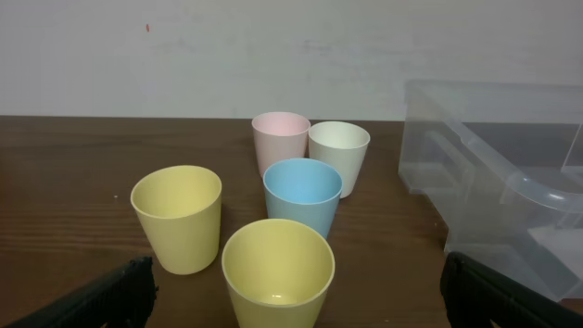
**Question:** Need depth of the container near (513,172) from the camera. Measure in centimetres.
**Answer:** 22.1 centimetres

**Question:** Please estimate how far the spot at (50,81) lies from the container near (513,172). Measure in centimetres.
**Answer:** 70.7 centimetres

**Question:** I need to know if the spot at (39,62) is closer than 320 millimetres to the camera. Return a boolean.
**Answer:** False

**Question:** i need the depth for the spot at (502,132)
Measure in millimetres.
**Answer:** 438 millimetres

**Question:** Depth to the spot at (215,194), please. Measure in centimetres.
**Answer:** 27.7 centimetres

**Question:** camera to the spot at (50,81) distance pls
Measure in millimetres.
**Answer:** 547 millimetres

